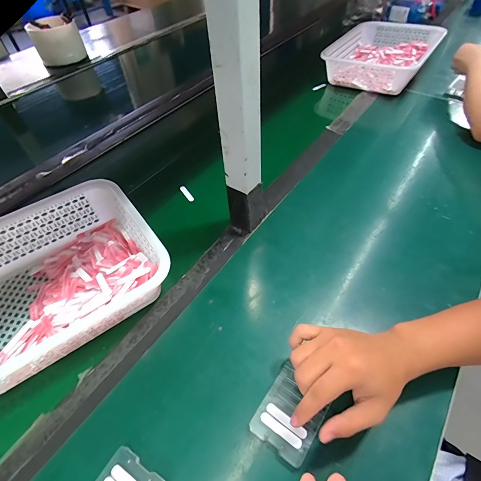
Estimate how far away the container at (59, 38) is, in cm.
108.5
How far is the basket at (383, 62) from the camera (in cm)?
92.4
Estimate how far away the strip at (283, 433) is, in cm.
34.1
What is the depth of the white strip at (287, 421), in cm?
34.7
